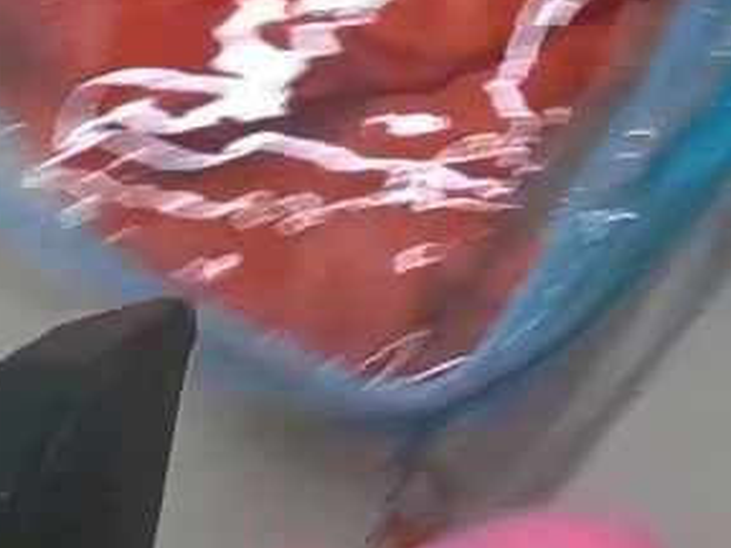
In this image, the depth of the point at (107,143) is roughly 0.228 metres.
In the comparison between the point at (224,49) and the point at (79,485), the closer to the camera is the point at (79,485).
The segment joining the point at (508,29) and the point at (107,143) has a length of 0.092 metres.
The point at (285,29) appears at a camera distance of 0.220 metres.
